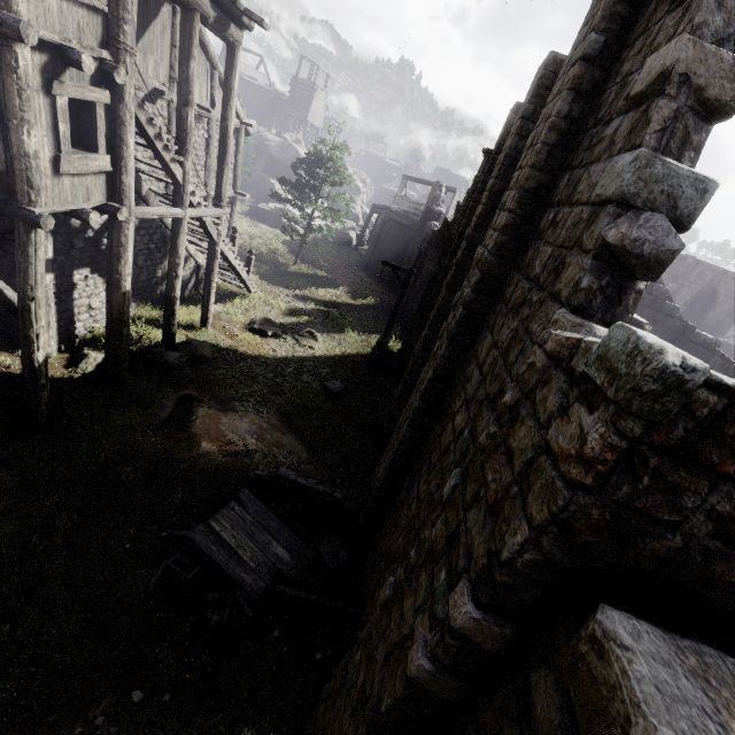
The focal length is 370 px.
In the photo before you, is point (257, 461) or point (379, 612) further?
point (257, 461)

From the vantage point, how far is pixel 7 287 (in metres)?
7.89

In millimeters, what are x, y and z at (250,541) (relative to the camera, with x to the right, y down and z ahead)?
(-2461, 3673, 7758)

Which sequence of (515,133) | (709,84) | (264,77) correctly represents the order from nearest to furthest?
(709,84), (515,133), (264,77)

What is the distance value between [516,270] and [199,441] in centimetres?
898

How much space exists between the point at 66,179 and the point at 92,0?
10.6 feet

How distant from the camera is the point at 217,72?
13695mm

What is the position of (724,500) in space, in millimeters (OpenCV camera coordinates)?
(1617, 601, 1666)

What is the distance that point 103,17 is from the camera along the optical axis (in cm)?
720

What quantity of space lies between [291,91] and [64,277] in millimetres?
45522

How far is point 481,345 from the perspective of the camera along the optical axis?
19.3ft

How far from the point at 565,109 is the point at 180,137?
9758 millimetres

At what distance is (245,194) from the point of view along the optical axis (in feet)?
57.9

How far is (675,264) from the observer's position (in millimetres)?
28953

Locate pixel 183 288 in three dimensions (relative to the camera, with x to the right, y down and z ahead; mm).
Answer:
(-8244, -3519, 16438)

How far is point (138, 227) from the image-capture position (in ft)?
41.3

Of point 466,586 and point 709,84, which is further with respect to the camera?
point 709,84

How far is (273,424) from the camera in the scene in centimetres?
1217

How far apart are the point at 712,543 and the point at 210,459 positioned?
32.9ft

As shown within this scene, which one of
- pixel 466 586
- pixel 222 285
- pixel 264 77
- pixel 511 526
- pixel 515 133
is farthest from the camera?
pixel 264 77

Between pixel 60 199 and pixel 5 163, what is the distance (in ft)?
3.08

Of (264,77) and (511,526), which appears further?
(264,77)

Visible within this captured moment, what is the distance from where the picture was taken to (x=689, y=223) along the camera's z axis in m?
3.26
